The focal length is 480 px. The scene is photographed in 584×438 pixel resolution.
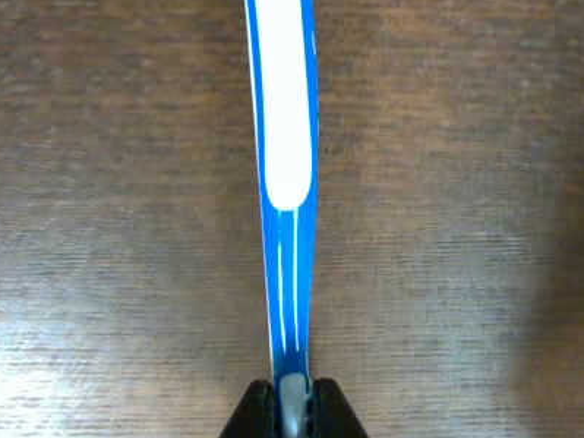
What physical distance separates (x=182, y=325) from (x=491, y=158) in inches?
2.70

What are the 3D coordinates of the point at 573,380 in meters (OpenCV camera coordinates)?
(0.060, 0.034, 0.099)

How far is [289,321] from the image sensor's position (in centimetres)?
9.4

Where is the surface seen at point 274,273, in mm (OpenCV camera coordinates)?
(-3, 10, 91)

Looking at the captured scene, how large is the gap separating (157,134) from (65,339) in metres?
0.049

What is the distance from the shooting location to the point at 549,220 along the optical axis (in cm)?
8.8

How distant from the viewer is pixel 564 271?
9.1 centimetres

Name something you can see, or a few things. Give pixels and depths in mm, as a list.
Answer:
- blue-and-white toothbrush (286,135): 82 mm

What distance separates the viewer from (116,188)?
0.090 meters

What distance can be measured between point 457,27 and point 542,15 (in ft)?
0.045

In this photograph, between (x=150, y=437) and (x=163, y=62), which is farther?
(x=150, y=437)

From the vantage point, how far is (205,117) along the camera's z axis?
0.281 ft

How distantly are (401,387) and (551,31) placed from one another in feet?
0.241

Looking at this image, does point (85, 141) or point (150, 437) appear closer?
point (85, 141)

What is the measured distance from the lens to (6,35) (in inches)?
3.27

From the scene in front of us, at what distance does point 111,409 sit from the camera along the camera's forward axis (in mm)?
106

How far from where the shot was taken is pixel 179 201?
0.297 feet
